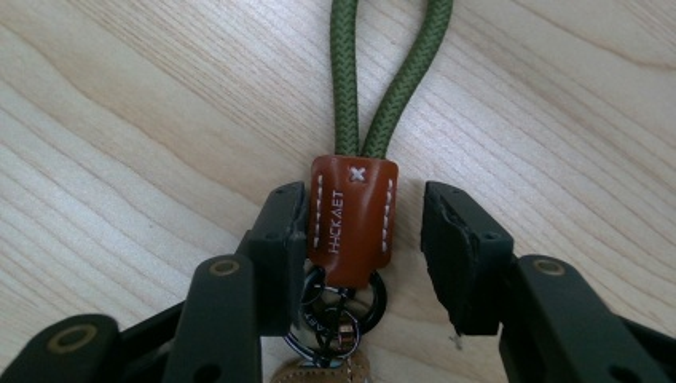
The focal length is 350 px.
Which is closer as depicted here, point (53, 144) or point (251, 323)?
point (251, 323)

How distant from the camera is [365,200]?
3.82 inches

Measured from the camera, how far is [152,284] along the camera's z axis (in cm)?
11.2

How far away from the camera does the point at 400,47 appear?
4.10 inches

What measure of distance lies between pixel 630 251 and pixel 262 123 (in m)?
0.128

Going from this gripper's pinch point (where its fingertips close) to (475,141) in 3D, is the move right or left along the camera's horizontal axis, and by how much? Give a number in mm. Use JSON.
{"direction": "right", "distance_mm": 35}

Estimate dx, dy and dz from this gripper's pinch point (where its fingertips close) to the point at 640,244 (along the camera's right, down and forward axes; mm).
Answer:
(92, 11, 2)

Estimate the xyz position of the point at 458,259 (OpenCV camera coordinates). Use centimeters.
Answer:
(2.6, 1.5, 7.4)

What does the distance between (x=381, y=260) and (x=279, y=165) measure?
0.139 feet

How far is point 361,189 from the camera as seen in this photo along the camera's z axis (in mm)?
97

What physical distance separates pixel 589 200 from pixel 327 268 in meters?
0.088

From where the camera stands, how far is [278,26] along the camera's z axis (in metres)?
0.102

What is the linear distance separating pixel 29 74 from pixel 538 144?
0.156 meters

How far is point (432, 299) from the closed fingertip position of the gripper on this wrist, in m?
0.037

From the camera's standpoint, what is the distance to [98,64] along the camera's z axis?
10.2 cm

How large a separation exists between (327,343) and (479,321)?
2.05 inches

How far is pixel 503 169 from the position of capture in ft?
0.360

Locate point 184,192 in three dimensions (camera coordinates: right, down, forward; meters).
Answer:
(-0.048, 0.000, 0.108)

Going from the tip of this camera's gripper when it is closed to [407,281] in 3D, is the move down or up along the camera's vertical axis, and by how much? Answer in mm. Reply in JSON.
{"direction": "down", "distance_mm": 23}

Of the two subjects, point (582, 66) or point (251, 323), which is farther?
point (582, 66)

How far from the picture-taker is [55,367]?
0.156 ft

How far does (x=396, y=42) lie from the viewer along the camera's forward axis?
104 mm

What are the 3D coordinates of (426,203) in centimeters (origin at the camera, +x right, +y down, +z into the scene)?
(2.3, 0.3, 8.9)
